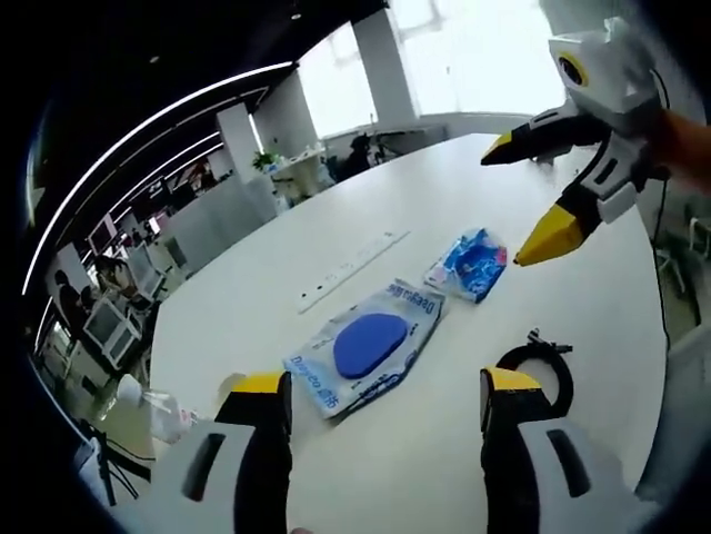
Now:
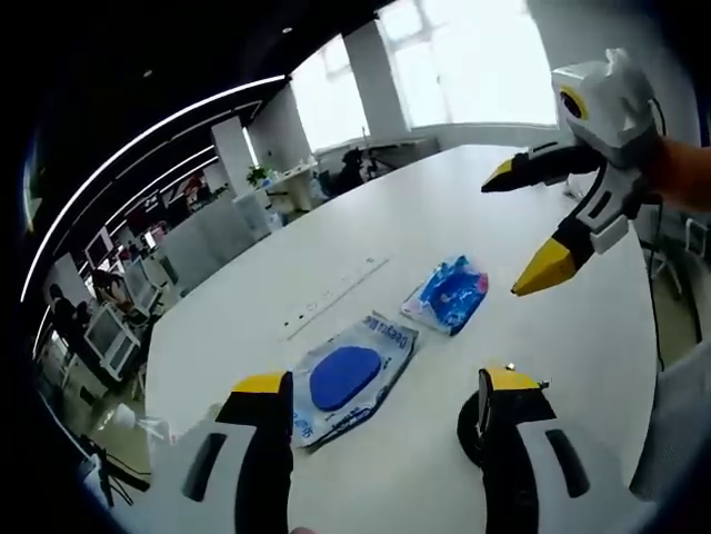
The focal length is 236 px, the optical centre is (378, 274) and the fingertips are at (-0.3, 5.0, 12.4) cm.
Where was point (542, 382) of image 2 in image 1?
[565, 346]
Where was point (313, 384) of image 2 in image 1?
[337, 352]
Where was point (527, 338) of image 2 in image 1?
[546, 308]
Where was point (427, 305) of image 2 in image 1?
[452, 271]
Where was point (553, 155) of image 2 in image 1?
[555, 125]
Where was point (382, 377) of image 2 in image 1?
[410, 343]
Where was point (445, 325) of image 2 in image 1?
[470, 293]
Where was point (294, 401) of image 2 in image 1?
[307, 382]
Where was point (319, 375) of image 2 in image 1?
[343, 343]
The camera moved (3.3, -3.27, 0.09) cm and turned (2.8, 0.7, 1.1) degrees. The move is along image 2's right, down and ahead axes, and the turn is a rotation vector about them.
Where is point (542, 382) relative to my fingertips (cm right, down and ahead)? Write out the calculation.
Match in image 1: (565, 346)
Lens distortion: too large to triangulate
Depth by eye ≈ 19.9 cm
Right of the camera ≈ 18.7 cm
Down from the camera ≈ 12.2 cm
From the fingertips = (right, down, depth) − fingertips = (18.7, 12.2, 19.9) − (-0.3, 5.0, 12.4) = (19.0, 7.2, 7.5) cm
Is that point where the fingertips would close? no
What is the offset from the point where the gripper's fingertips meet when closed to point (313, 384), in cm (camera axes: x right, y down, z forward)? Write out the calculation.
Match in image 1: (337, 352)
Lens distortion: too large to triangulate
Depth by eye ≈ 28.8 cm
Right of the camera ≈ -8.8 cm
Down from the camera ≈ 14.9 cm
From the fingertips = (right, down, depth) − fingertips = (-8.8, 14.9, 28.8) − (-0.3, 5.0, 12.4) = (-8.5, 9.9, 16.4) cm
Is that point where the fingertips would close? no
